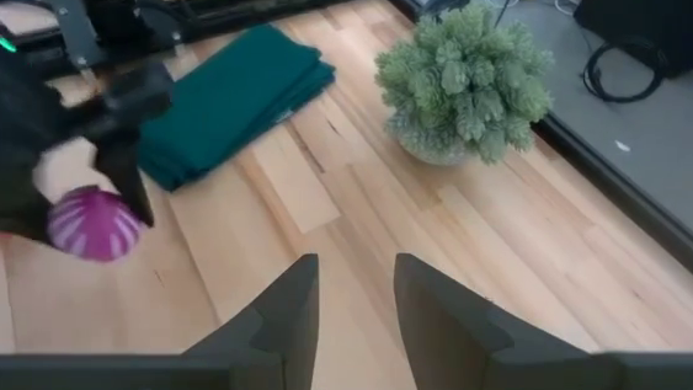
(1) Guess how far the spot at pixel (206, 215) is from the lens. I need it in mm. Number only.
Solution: 361
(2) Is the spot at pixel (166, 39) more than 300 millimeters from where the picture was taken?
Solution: Yes
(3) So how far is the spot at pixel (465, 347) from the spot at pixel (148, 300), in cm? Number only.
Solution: 31.0
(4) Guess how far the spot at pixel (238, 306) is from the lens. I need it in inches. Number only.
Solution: 12.5
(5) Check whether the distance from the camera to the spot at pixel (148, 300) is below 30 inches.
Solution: Yes
